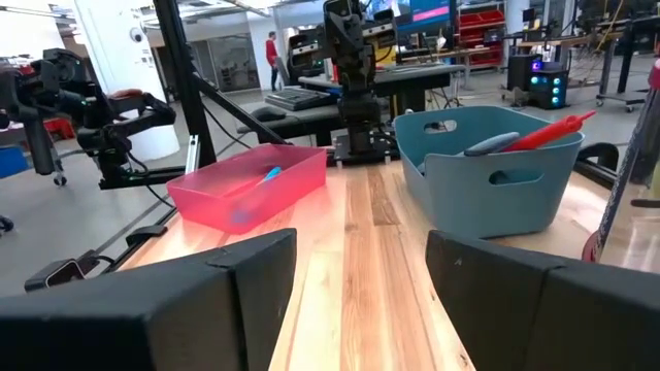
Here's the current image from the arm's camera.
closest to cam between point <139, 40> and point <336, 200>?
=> point <336, 200>
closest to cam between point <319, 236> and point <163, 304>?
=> point <163, 304>
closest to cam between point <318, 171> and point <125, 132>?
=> point <318, 171>
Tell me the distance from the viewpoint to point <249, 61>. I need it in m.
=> 4.231
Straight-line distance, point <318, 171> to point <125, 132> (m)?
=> 0.493
